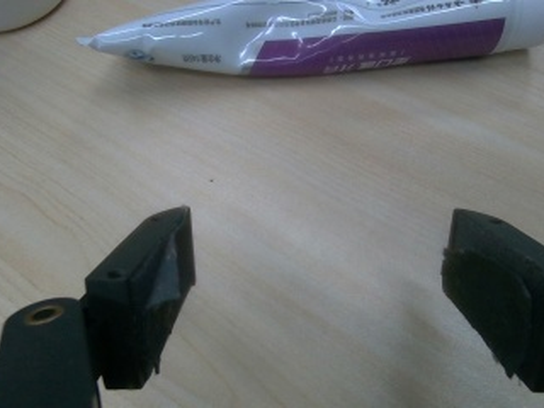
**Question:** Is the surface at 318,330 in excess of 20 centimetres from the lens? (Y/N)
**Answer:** N

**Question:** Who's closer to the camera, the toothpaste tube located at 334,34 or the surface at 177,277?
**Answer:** The surface at 177,277, I think.

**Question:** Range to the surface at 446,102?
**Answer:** About 15.6 centimetres from the camera.

